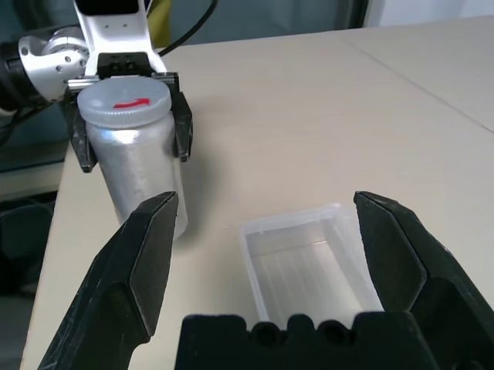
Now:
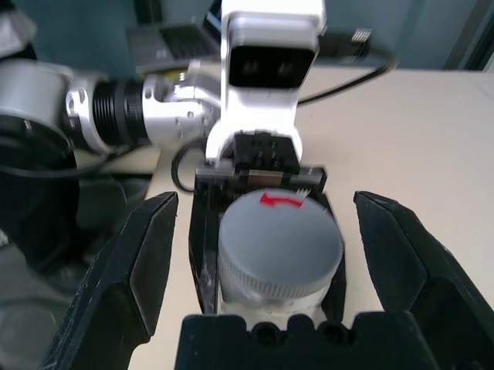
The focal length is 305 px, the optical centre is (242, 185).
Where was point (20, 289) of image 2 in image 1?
out of view
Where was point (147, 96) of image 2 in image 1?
[25, 53]
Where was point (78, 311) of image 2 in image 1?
on the gripper
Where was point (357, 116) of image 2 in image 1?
[248, 75]
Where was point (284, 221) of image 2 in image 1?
[133, 90]
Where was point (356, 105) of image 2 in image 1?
[246, 67]
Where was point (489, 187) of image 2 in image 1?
[354, 106]
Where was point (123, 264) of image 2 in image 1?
on the gripper
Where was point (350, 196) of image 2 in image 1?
[244, 132]
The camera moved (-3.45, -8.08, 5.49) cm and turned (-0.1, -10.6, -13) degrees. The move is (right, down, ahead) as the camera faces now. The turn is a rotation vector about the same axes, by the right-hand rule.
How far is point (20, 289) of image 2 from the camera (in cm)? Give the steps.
In image 1: out of view, so can't triangulate
Depth ≈ 101.2 cm
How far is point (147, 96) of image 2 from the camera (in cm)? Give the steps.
In image 1: (25, 53)
Lens distortion: small
Corrected for the turn = (25, 53) rotated by (0.1, 10.6, 13) degrees = (131, 30)
Shift in y = 30 − 96 = -66 px
Pixels from centre = 30 − 185 = -155 px
Depth = (focal length × move down − pixels from centre × move ahead) ÷ shift = (305 × (-8.08) − (-155) × 5.49) ÷ (-66) = (-2464.4 − (-850.95)) ÷ (-66) = -1613.45 ÷ (-66) = 24.4 cm
